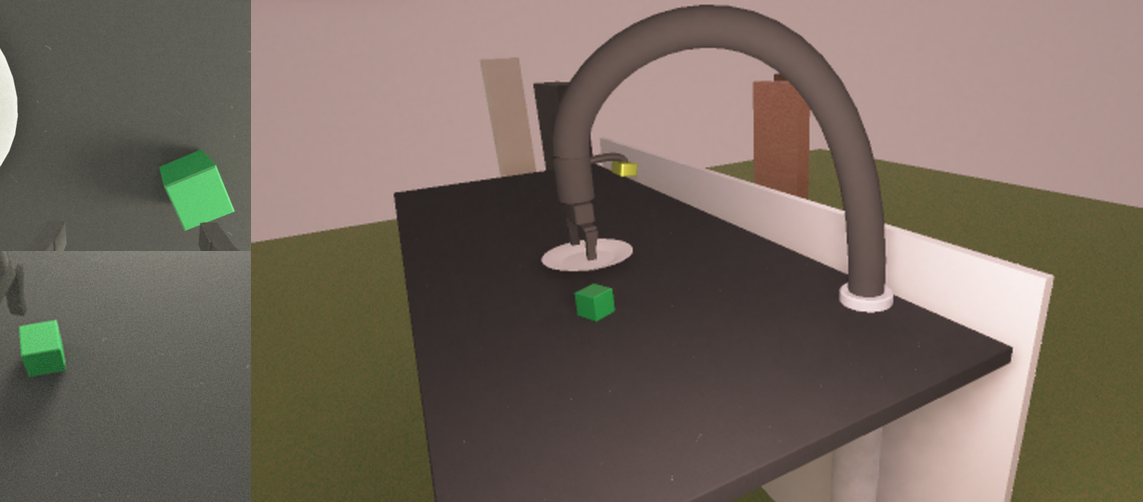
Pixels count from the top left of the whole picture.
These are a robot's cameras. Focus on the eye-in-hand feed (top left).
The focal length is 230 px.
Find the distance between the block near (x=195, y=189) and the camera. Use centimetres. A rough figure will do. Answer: about 19 centimetres
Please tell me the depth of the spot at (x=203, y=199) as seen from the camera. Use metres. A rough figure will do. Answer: about 0.19 metres
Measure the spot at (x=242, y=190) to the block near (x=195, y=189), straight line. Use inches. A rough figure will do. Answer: about 3 inches
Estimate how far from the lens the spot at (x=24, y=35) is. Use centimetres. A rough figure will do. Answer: about 22 centimetres
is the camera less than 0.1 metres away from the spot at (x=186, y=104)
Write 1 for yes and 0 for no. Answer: 0
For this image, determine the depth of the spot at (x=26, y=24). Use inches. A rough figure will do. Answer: about 8 inches
